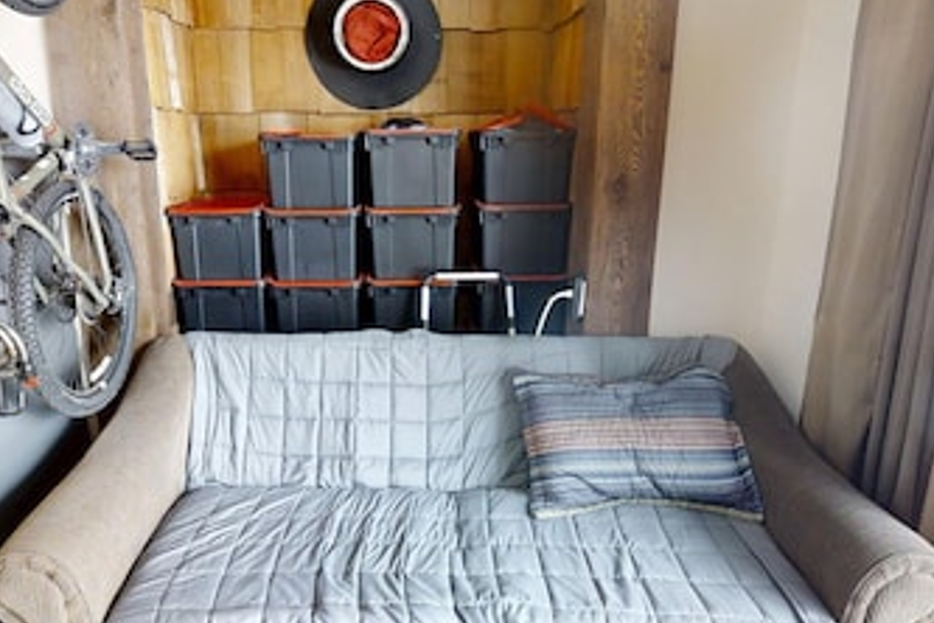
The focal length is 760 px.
The striped throw pillow is how far from the camera?
1.69 m
how far away is the gray blanket on sofa from the camera in this shot
1.64 m
